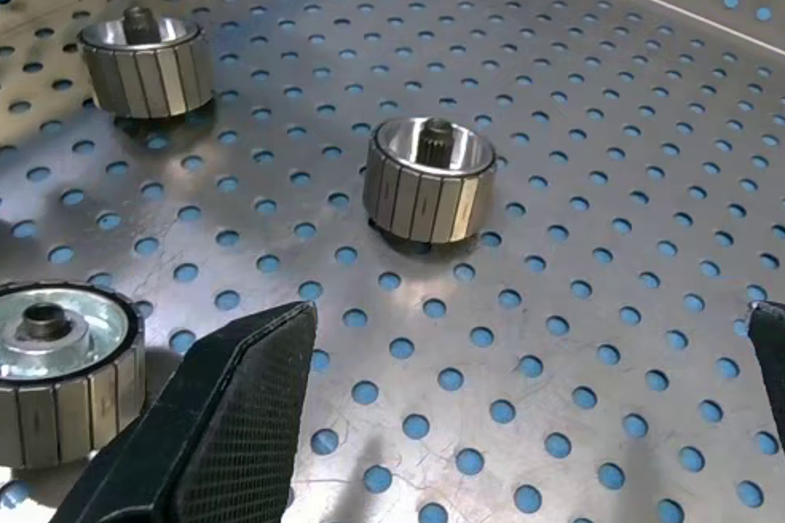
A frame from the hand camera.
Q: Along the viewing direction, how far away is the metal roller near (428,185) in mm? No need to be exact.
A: 167
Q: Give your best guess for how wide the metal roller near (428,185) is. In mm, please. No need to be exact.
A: 36
